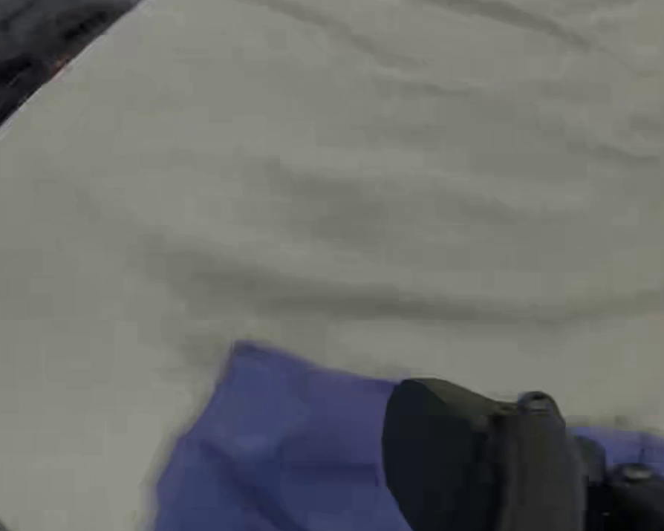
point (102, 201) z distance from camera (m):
0.276
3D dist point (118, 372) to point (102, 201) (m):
0.128
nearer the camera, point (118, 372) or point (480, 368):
point (118, 372)
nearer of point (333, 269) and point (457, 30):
point (333, 269)
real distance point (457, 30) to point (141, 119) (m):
0.376
